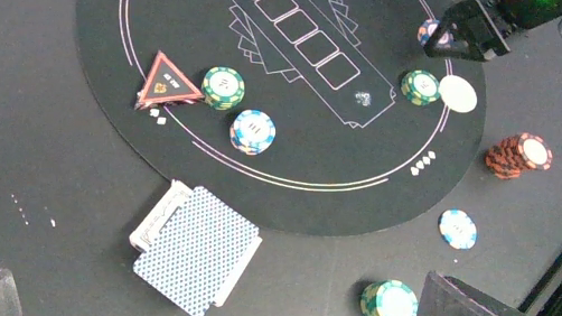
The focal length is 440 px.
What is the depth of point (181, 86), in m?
0.427
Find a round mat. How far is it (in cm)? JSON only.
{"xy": [105, 11], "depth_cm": 45.9}
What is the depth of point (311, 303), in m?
0.379
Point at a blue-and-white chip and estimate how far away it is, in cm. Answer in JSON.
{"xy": [251, 130], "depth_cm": 41.5}
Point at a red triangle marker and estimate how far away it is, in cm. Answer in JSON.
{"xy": [167, 81], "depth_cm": 42.7}
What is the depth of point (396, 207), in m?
0.434
